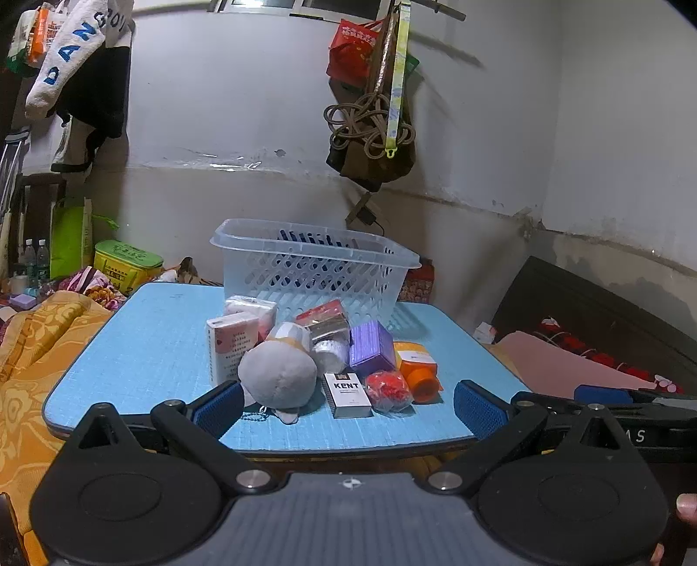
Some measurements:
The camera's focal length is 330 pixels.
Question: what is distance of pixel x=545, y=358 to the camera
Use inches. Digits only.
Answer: 33.7

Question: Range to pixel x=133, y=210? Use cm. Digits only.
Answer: 101.6

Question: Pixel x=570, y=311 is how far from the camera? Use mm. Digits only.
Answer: 1016

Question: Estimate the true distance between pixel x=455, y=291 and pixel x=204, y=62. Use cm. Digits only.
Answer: 141.3

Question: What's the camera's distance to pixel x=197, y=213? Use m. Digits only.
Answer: 1.077

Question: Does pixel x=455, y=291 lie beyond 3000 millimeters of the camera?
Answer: Nope.

